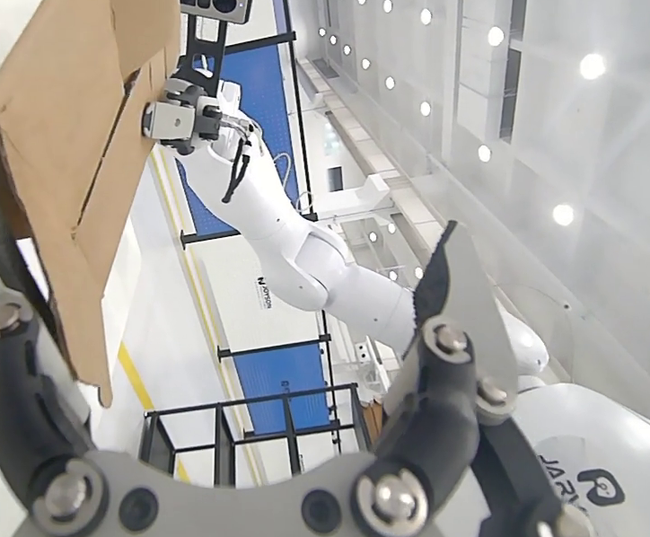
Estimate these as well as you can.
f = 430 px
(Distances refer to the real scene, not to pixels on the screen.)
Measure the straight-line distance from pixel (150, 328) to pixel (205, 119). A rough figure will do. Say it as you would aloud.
Eight feet
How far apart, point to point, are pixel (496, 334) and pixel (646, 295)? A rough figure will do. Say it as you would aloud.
Fifteen feet
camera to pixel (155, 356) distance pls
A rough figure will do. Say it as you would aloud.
Eight feet
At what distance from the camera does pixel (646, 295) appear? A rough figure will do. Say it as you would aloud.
Thirteen feet
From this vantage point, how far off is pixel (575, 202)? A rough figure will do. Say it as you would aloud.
Fourteen feet
